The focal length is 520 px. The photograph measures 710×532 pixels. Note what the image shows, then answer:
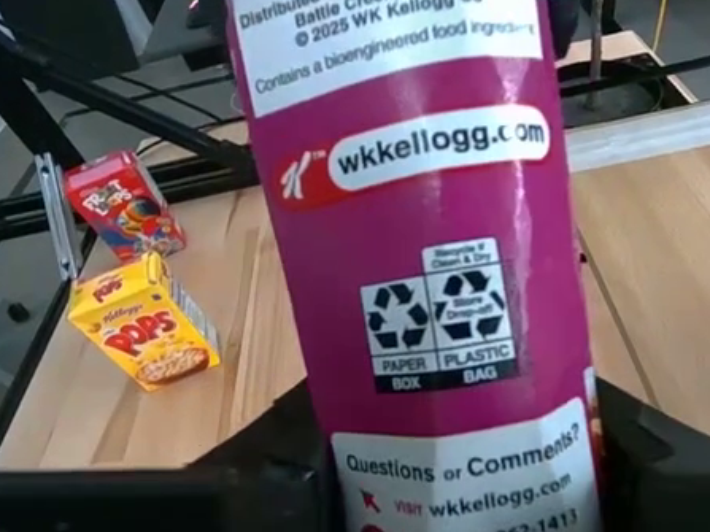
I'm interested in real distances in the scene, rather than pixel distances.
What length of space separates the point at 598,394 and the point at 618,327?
0.217 meters

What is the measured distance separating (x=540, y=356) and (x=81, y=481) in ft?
0.165

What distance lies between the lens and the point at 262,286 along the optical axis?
0.561 metres

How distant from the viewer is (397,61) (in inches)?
2.43

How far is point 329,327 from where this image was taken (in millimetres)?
69

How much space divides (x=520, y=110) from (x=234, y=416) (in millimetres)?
441

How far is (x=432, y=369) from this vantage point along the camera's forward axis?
0.209ft

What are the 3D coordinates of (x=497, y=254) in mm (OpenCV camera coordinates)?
(18, -1, 62)

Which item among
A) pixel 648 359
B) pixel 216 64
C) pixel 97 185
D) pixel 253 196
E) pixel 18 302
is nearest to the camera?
pixel 648 359

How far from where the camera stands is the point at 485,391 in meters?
0.063

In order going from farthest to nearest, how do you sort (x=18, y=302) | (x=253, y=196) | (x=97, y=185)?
1. (x=18, y=302)
2. (x=253, y=196)
3. (x=97, y=185)

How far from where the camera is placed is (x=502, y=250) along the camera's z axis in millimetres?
62

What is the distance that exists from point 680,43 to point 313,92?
2.713 m

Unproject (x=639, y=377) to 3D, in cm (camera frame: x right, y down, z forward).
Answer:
(14.0, 5.5, 24.0)

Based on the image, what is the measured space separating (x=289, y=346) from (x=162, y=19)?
32.45 inches

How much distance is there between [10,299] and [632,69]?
2155mm

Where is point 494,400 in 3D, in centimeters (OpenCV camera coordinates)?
(1.7, 1.7, 6.3)

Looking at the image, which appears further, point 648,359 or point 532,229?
point 648,359

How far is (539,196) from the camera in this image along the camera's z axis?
2.51 inches

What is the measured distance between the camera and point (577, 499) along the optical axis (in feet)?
0.209

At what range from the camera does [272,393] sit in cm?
46.4

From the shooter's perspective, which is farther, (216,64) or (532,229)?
(216,64)
